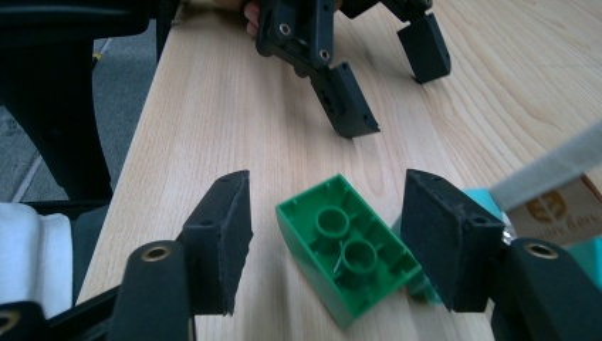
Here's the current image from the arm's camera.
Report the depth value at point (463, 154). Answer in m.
Roughly 0.176 m
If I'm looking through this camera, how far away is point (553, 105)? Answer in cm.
Roughly 21.2 cm
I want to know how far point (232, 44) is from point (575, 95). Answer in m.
Roughly 0.251 m
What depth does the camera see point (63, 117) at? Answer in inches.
Roughly 11.7 in
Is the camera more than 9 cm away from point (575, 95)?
Yes
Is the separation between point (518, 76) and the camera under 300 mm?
Yes
